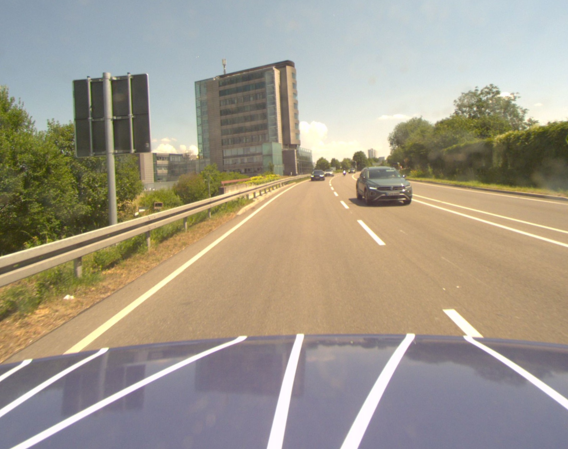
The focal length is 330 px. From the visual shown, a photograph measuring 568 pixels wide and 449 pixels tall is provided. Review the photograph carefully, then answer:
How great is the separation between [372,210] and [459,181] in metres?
17.2

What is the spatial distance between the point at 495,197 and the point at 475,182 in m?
7.45

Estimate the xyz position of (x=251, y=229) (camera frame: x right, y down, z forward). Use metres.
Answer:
(-0.90, 0.10, 9.61)

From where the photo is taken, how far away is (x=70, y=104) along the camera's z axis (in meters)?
8.20

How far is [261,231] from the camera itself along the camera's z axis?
916 cm

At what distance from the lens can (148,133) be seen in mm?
8121

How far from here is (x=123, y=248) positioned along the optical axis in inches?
230

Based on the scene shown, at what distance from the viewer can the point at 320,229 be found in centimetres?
922

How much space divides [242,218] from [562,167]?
50.8 feet

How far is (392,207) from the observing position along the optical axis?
1319 cm

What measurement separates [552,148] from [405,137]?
185 feet

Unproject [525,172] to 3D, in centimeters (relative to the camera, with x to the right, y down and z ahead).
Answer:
(1392, -295, 1772)

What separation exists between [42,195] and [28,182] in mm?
705

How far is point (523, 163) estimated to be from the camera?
1790 centimetres

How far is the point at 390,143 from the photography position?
7066 cm

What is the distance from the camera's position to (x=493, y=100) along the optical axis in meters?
38.9

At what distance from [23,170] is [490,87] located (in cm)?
4860

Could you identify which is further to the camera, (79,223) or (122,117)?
(79,223)

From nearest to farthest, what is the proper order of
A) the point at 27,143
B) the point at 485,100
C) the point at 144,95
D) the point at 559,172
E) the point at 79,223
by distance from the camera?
the point at 144,95 < the point at 27,143 < the point at 559,172 < the point at 79,223 < the point at 485,100

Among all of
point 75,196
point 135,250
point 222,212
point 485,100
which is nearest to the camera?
point 135,250

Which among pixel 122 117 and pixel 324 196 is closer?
pixel 122 117

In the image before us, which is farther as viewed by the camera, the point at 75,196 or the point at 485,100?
the point at 485,100

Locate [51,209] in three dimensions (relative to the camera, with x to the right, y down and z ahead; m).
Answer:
(-10.96, -0.85, 16.21)
